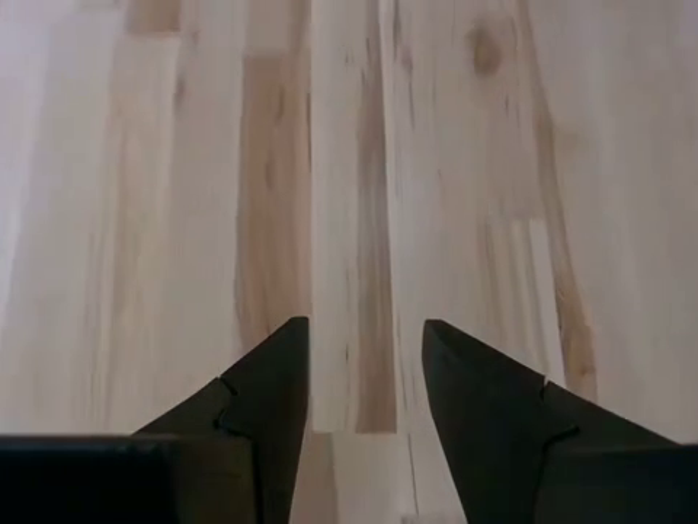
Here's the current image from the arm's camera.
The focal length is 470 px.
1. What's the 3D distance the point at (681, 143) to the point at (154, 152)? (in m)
Measured point to point, the point at (681, 143) and the point at (154, 152) are 0.310 metres apart.
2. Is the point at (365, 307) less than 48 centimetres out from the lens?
yes
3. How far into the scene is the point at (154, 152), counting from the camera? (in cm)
The point at (154, 152) appears at a camera distance of 28.3 centimetres.
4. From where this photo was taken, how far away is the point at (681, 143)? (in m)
The point at (681, 143) sits 0.278 metres from the camera.
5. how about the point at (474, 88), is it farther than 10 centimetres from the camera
yes
